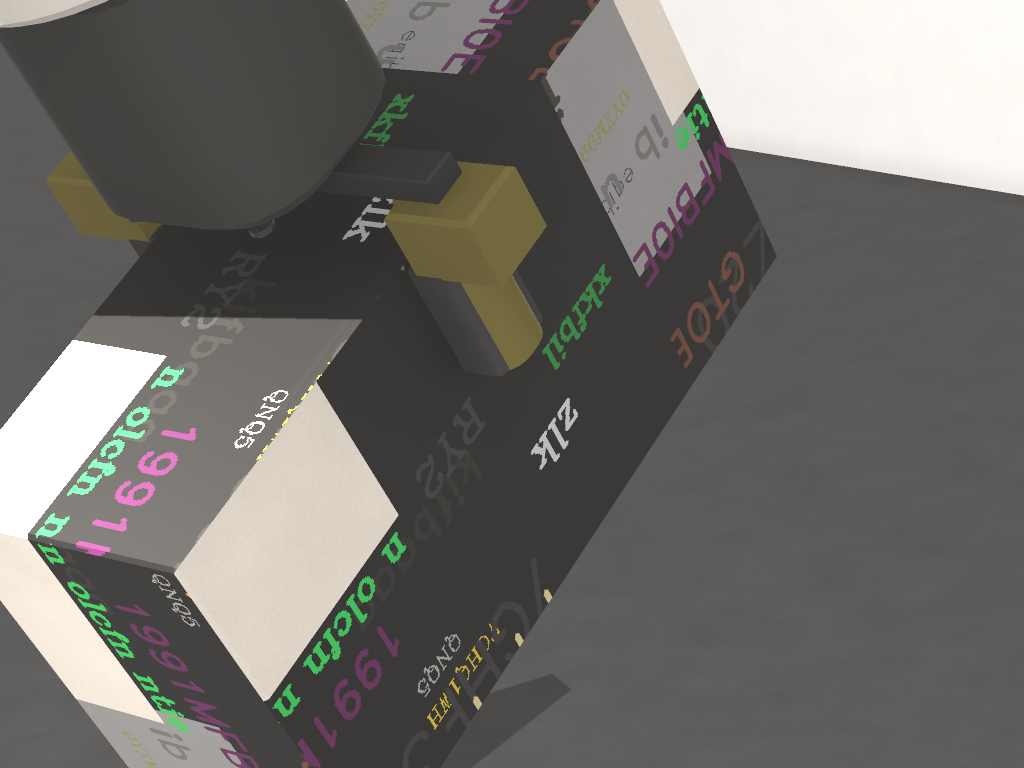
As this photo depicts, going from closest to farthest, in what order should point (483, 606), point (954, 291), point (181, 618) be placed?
point (181, 618)
point (483, 606)
point (954, 291)

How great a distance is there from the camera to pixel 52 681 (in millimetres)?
2689

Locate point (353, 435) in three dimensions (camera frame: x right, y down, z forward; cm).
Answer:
(-3.0, 1.0, 56.3)

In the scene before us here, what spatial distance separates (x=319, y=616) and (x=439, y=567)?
0.04 meters

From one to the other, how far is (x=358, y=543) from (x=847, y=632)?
2.04m

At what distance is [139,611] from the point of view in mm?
553

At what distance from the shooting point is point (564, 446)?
61.5cm

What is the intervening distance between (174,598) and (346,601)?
0.135ft

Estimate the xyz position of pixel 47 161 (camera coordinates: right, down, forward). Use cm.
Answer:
(-70.9, -34.0, 451.7)

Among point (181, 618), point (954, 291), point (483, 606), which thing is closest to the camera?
point (181, 618)

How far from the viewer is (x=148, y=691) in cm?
58.1

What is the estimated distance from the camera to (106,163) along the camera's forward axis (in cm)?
56.0

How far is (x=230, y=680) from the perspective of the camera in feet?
1.82

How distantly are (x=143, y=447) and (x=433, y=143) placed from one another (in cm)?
8.7

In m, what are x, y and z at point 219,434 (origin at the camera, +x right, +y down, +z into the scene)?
(-0.055, 0.009, 0.553)

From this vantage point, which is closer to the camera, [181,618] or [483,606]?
[181,618]

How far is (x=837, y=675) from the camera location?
2.50 metres

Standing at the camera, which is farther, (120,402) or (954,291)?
(954,291)

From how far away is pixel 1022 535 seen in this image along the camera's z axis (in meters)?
2.73

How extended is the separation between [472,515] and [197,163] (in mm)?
97

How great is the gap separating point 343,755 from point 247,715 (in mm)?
22

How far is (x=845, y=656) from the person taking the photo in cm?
253.3

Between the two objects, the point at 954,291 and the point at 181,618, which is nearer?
the point at 181,618
